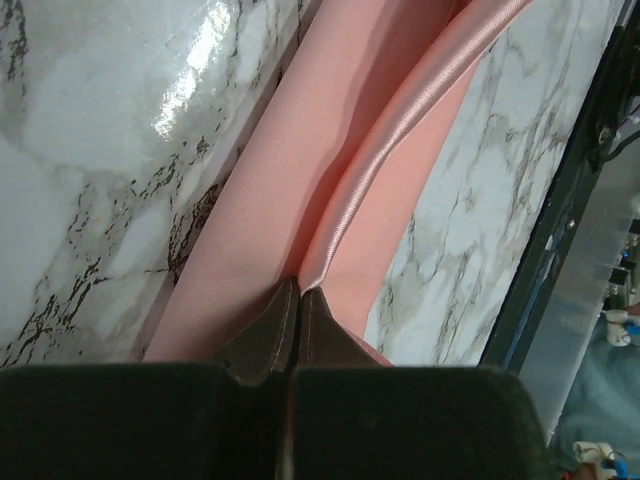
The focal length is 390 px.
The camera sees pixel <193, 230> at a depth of 12.0 centimeters.
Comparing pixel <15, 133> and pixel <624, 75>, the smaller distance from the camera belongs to pixel <15, 133>.
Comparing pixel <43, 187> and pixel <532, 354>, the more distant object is pixel <532, 354>.
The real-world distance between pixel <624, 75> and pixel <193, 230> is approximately 48.8 centimeters.
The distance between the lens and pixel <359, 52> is 13.8 centimeters.
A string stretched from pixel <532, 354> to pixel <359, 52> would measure 45.9 centimeters.
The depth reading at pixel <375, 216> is 17.5 centimeters.
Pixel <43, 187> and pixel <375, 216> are 12.3 centimeters apart.
